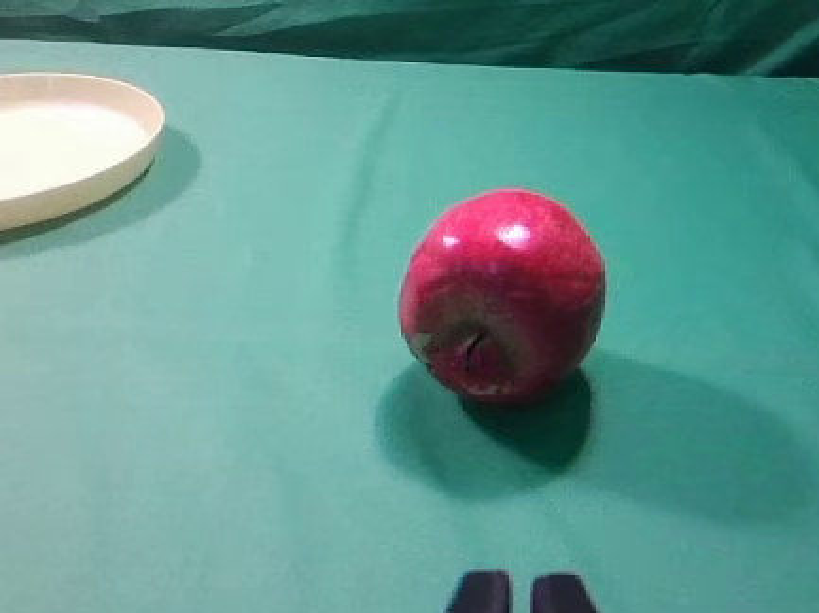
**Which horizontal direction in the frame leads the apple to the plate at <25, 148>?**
Left

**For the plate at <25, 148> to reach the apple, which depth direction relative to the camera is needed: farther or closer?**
Closer

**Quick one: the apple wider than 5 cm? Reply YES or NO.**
YES

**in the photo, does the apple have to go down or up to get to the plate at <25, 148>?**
Up

